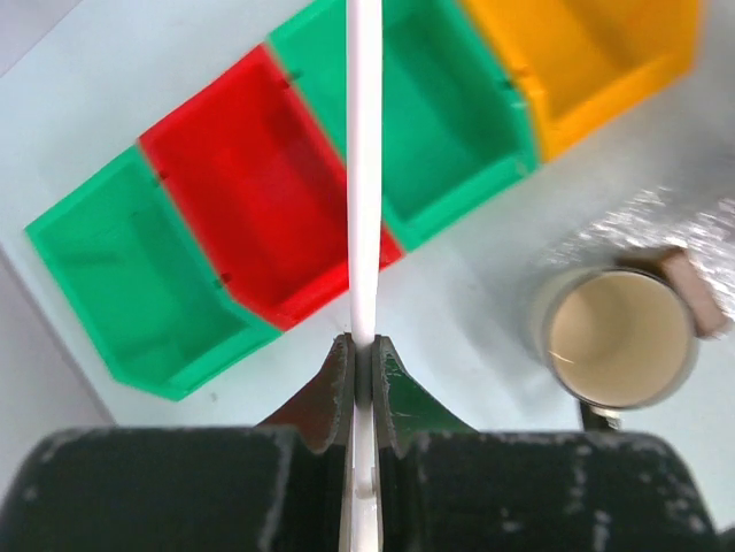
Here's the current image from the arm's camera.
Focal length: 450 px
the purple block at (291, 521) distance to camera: Not visible
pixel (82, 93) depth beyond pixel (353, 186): 11.6 inches
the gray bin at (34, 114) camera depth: Can't see any gray bin
